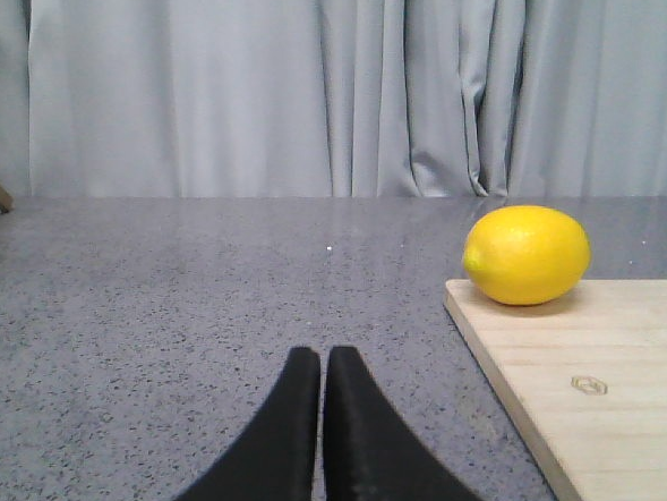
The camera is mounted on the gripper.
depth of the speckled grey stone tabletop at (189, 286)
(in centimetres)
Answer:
45.0 cm
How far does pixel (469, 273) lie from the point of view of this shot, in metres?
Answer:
0.371 m
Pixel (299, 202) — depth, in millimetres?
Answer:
704 mm
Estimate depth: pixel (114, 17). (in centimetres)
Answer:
63.9 cm
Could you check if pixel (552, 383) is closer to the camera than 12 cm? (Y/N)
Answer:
N
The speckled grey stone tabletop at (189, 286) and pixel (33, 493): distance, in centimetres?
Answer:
22.2 cm
